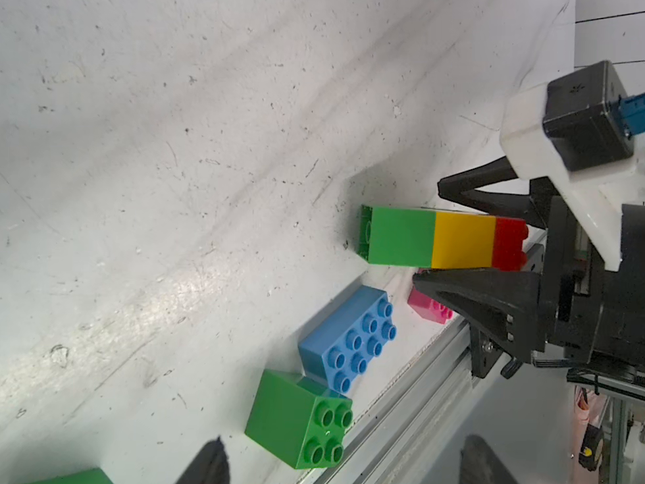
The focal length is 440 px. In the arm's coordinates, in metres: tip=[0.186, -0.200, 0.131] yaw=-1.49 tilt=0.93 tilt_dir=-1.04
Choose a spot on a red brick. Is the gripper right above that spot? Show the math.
Red brick: pixel (511, 243)
Going straight down, the gripper lands at: (326, 457)
Gap right in the picture ≈ 0.206 m
Gap up in the picture ≈ 0.009 m
Picture right, in the arm's axes = (cos(yaw), sin(yaw)) = (cos(-1.49), sin(-1.49)) = (0.081, -0.997)
Picture up, in the arm's axes = (-sin(yaw), cos(yaw)) = (0.997, 0.081)
Move = gap right × picture right + gap up × picture up = 0.206 × (0.081, -0.997) + 0.009 × (0.997, 0.081) = (0.026, -0.205) m
New position = tip + move = (0.186, -0.200) + (0.026, -0.205) = (0.212, -0.405) m
Length of the move = √(0.026² + (-0.205)²) = 0.207 m
Lined up (within 0.02 m)? 0.207 ≥ 0.02, so no
